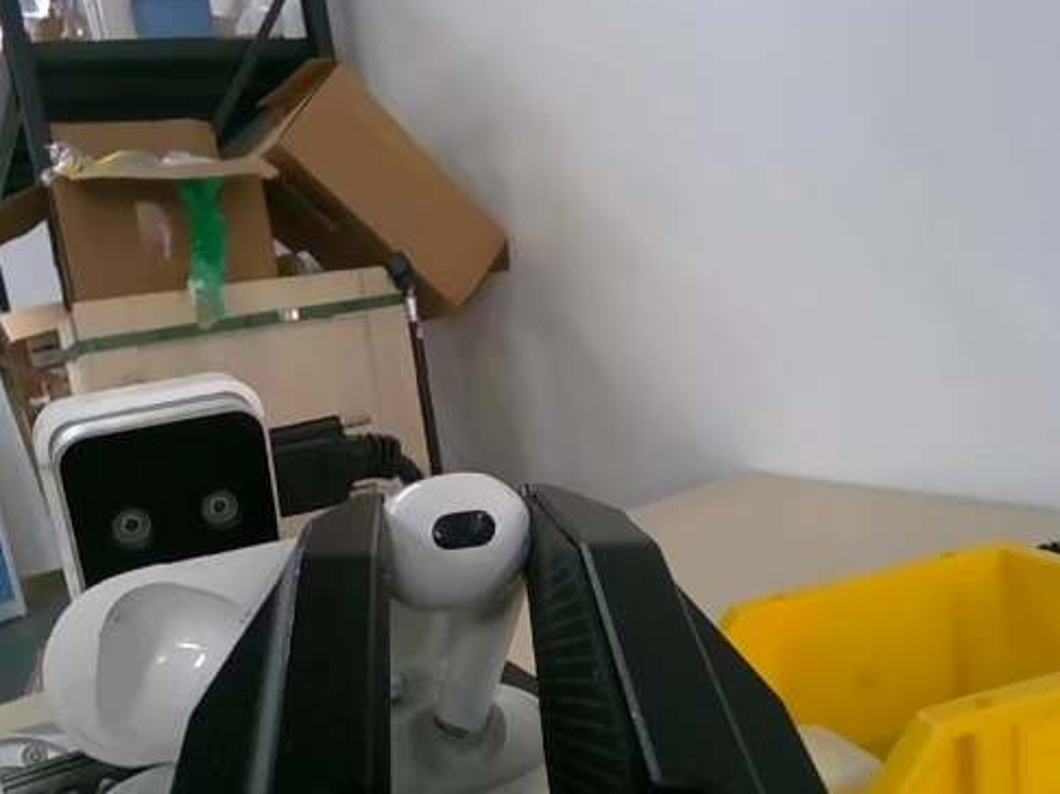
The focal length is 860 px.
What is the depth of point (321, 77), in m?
1.067
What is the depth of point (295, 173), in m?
1.011
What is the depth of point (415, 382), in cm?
107.6
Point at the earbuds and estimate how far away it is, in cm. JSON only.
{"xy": [454, 542], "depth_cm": 9.2}
